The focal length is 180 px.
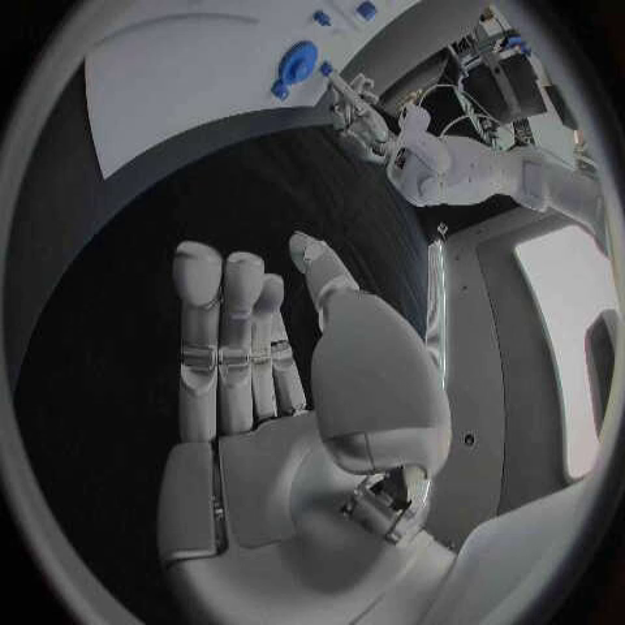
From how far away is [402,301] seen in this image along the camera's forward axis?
148.6 cm

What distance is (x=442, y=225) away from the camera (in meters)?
2.321

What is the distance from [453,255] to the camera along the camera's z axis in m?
2.037

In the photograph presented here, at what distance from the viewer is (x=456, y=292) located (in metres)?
1.730

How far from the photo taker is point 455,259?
198.0 centimetres

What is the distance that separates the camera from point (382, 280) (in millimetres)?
1242

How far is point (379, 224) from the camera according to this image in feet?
4.369

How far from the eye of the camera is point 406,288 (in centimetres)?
159.4

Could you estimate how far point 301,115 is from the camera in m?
0.287
